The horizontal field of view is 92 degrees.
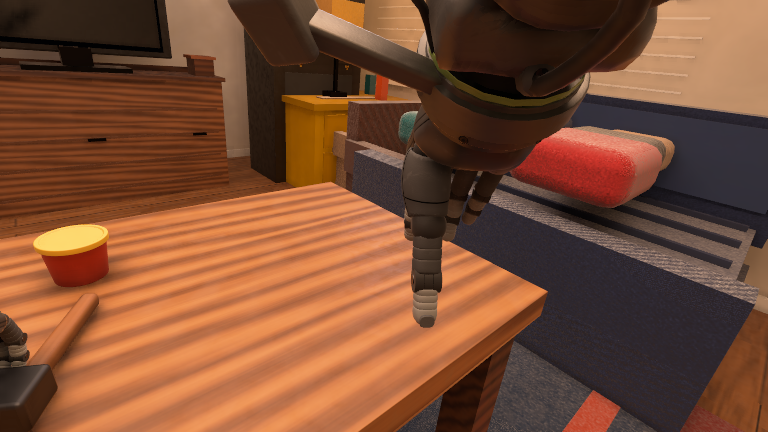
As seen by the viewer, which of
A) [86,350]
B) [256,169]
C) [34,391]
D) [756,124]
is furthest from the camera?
[256,169]

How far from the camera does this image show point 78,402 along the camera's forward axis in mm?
399

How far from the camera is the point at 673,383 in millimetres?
1249

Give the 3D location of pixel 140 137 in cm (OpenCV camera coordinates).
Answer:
(-173.8, -56.0, 265.2)

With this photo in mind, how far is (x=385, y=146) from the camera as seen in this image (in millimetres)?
2711

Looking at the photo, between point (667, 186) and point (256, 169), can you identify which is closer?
point (667, 186)

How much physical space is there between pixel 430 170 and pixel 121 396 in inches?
17.54

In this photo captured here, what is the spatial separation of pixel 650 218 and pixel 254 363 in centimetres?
199.6

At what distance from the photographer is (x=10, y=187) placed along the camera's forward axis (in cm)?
228.6

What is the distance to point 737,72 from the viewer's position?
80.36 inches

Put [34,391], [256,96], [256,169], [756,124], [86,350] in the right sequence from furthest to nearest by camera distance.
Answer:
[256,169] → [256,96] → [756,124] → [86,350] → [34,391]

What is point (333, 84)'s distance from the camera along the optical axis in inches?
128.42

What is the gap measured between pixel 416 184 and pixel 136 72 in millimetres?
3185

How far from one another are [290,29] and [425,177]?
97 mm

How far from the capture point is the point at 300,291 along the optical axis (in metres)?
0.616

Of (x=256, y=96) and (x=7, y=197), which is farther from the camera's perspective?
(x=256, y=96)

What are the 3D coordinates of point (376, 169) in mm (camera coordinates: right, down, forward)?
(-43, -269, 2152)

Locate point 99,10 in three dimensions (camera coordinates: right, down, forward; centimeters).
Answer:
(-184.9, -133.6, 241.5)

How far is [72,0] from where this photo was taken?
7.599ft

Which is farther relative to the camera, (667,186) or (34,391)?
(667,186)

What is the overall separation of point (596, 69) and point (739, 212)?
96.35 inches

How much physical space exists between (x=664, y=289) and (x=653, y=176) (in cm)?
50.6

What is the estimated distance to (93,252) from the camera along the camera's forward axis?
0.570m
